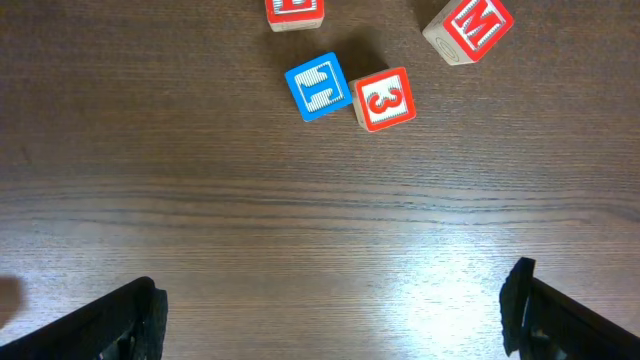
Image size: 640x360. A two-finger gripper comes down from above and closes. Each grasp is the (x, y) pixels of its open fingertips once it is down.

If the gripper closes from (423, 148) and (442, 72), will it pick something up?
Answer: No

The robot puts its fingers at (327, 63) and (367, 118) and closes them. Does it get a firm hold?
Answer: No

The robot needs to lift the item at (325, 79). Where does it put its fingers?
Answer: [[338, 132], [355, 53]]

